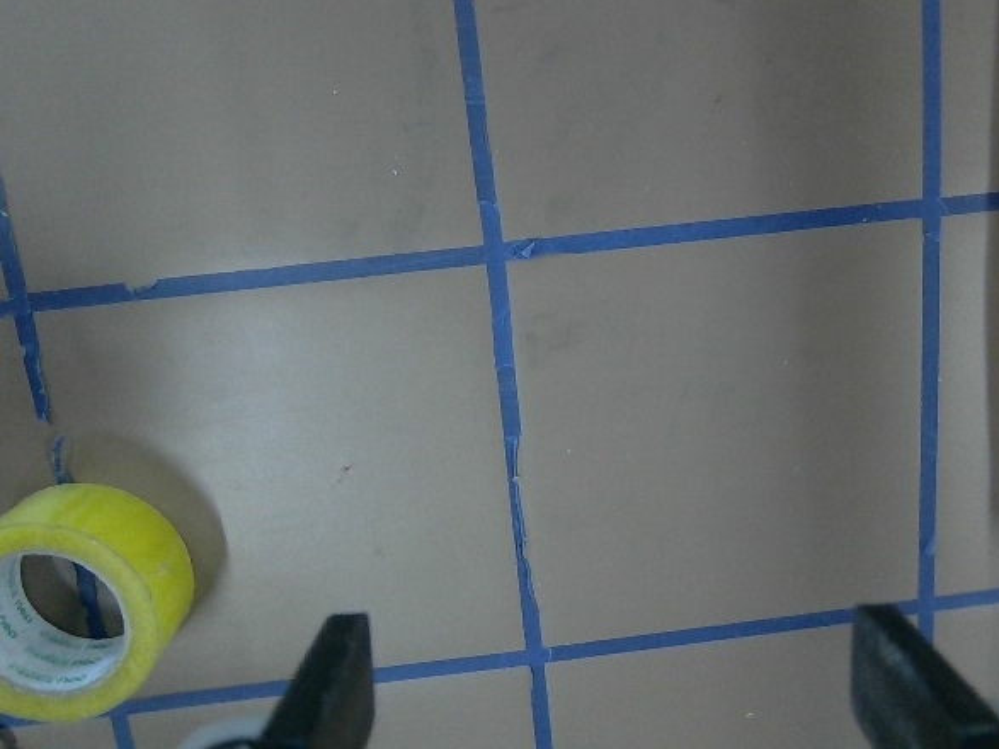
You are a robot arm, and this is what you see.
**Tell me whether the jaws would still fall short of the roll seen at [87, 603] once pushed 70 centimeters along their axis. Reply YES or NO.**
NO

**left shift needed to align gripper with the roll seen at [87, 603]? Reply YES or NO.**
YES

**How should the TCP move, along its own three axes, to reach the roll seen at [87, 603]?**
left by 27.5 centimeters / down by 11.9 centimeters / forward by 27.2 centimeters

